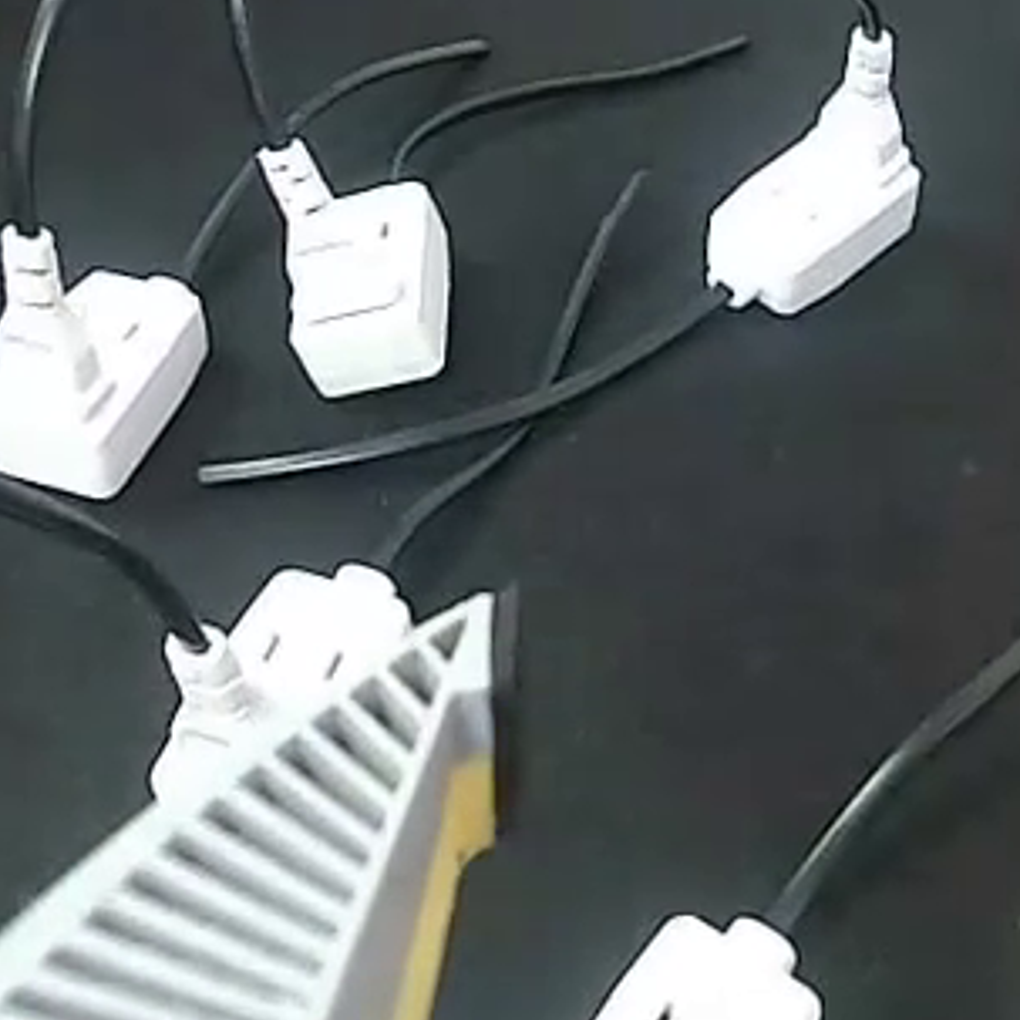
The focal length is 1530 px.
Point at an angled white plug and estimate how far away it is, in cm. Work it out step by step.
Location: (836, 200)
Opposite edges: (746, 304), (898, 111)
Size in the image = √((898 - 746)² + (304 - 111)²) = 246 px
True size ≈ 5.9 cm
Distance from the camera = focal length × true size / size in the image = 1530 × 5.9 / 246 = 36.7 cm
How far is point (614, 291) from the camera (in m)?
0.359
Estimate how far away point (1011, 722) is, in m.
0.288
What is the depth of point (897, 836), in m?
0.272
